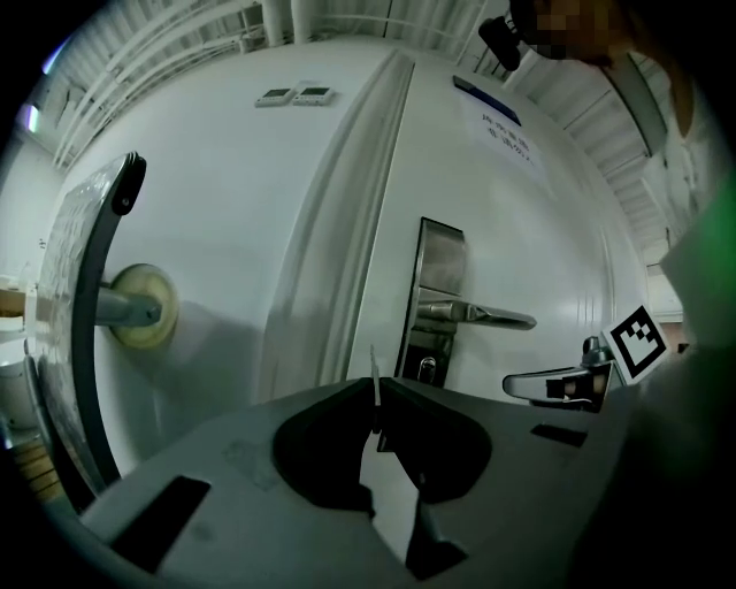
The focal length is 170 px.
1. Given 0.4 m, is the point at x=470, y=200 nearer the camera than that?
Yes
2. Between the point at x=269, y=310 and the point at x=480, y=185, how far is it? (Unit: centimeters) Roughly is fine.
40 cm
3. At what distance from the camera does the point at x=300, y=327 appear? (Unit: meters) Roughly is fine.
0.20 m
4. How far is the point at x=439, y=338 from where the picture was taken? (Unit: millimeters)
201 mm
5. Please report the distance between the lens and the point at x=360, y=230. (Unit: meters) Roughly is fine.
0.22 m
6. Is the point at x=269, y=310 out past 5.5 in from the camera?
Yes
